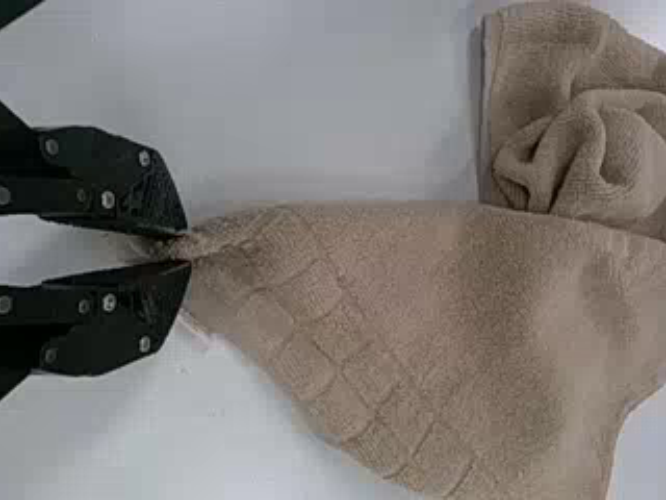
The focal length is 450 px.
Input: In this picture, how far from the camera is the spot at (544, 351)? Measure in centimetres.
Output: 25.5 cm
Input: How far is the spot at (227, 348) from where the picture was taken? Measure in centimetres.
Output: 21.8 cm
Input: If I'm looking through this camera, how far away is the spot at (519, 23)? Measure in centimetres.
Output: 25.7 cm
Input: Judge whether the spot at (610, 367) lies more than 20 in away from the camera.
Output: No
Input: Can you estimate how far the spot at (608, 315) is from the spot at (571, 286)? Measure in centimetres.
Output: 4.2 cm
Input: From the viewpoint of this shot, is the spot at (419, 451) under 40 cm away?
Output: Yes
